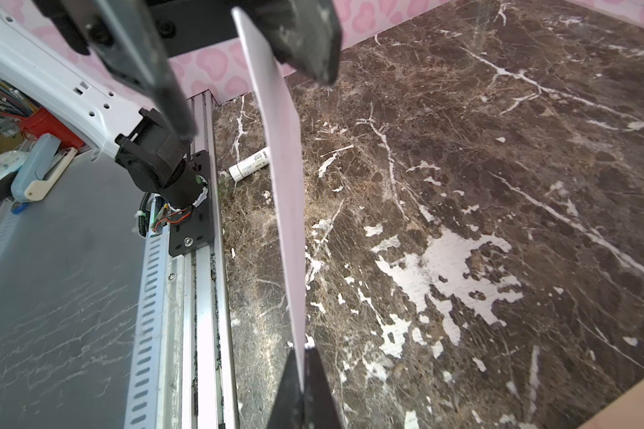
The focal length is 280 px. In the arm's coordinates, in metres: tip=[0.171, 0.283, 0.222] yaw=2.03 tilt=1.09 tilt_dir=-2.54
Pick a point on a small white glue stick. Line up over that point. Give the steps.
Small white glue stick: at (249, 164)
Where the gripper would land: (298, 341)
Gap right in the picture ≈ -0.148 m
Gap up in the picture ≈ 0.274 m
Picture right, in the arm's axes = (cos(yaw), sin(yaw)) = (cos(2.03), sin(2.03)) = (-0.443, 0.896)
Picture up, in the arm's axes = (-sin(yaw), cos(yaw)) = (-0.896, -0.443)
Move = gap right × picture right + gap up × picture up = -0.148 × (-0.443, 0.896) + 0.274 × (-0.896, -0.443) = (-0.180, -0.254) m
Goal = tip + move = (0.171, 0.283) + (-0.180, -0.254) = (-0.009, 0.029) m
Length of the move = √((-0.180)² + (-0.254)²) = 0.311 m
Lined up to begin with (within 0.02 m)? 0.311 ≥ 0.02, so no
